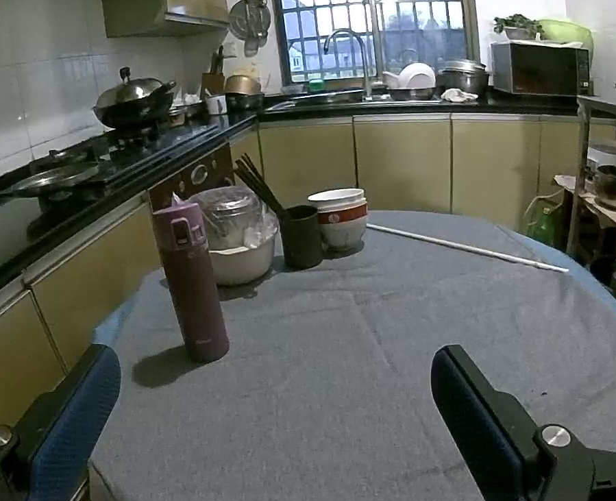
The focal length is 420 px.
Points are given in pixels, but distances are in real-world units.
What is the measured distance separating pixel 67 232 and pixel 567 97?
2.089 meters

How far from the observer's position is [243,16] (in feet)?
6.920

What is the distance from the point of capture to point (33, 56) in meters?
1.121

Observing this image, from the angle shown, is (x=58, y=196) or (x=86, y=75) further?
(x=86, y=75)

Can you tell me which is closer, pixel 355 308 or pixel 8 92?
pixel 355 308

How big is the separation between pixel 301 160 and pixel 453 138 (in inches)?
27.09

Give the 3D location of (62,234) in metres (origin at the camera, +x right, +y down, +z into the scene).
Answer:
(-0.443, -0.027, 0.667)

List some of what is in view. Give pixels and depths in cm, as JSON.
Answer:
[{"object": "thin white rod", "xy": [466, 247], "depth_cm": 81.9}, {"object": "purple flask", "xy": [192, 282], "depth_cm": 52.2}, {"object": "round table", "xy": [342, 449], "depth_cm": 41.7}, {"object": "covered pot", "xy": [240, 234], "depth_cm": 72.3}, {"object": "black counter", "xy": [0, 237], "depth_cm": 64.2}, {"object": "dark cup", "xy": [301, 237], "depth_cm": 79.3}]

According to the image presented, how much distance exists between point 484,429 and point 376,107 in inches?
70.14

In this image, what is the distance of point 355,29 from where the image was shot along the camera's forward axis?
7.407 ft

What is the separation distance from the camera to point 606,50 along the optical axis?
1473 mm

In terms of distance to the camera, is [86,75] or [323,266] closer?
[323,266]

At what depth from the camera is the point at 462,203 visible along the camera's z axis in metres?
1.815

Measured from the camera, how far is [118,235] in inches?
33.42

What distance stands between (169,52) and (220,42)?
0.990 ft

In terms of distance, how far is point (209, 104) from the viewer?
197.1 centimetres

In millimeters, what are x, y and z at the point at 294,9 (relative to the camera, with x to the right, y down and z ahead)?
(-58, -1452, 2241)

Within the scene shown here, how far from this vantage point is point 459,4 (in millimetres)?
2090
